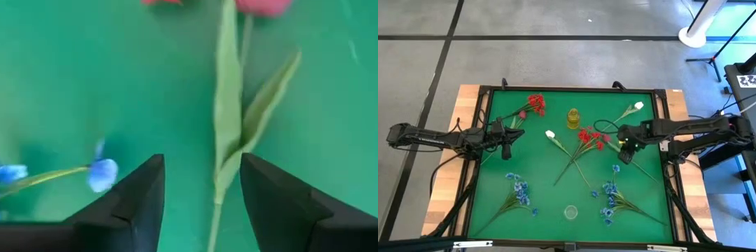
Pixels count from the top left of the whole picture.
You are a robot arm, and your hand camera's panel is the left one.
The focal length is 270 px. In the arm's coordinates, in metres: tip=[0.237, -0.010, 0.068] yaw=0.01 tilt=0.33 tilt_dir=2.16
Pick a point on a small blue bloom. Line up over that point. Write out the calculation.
Small blue bloom: at (102, 173)
Spot straight below the gripper: (211, 137)
Gap right in the picture ≈ -0.074 m
Gap up in the picture ≈ -0.025 m
Picture right, in the arm's axes = (cos(yaw), sin(yaw)) = (cos(0.01), sin(0.01)) = (1.000, 0.010)
Picture up, in the arm's axes = (-sin(yaw), cos(yaw)) = (-0.010, 1.000)
Move = gap right × picture right + gap up × picture up = -0.074 × (1.000, 0.010) + (-0.025) × (-0.010, 1.000) = (-0.074, -0.026) m
New position = tip + move = (0.237, -0.010) + (-0.074, -0.026) = (0.163, -0.036) m
Distance to move = √((-0.074)² + (-0.026)²) = 0.078 m
Lined up already (within 0.02 m)? 0.078 ≥ 0.02, so no
